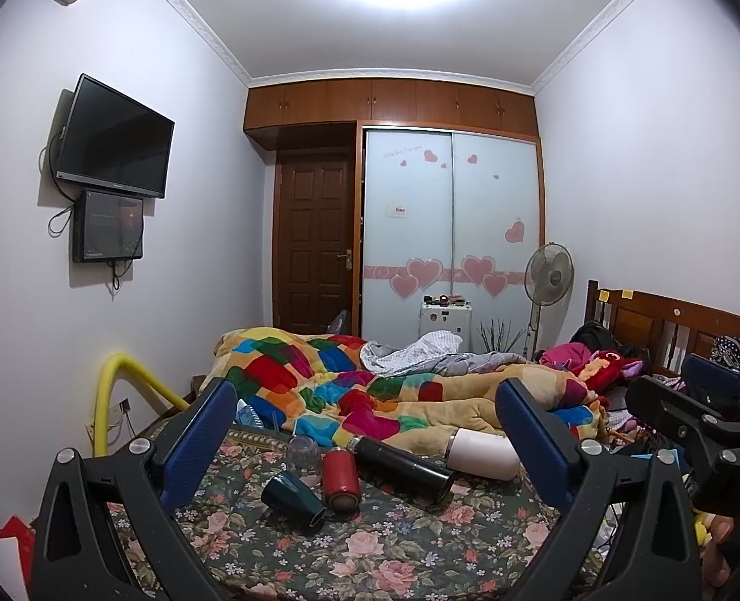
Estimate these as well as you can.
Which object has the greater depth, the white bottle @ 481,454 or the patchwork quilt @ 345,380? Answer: I'd go with the patchwork quilt.
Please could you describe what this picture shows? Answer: A wide-angle view of a bedroom shows a bed with a floral cover, a rumpled patchwork quilt and several drink containers, with a gripper's jaws in the foreground.
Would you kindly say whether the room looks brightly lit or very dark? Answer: Brightly lit
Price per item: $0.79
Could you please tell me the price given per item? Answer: $0.79
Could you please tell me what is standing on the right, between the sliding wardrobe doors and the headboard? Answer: An electric fan
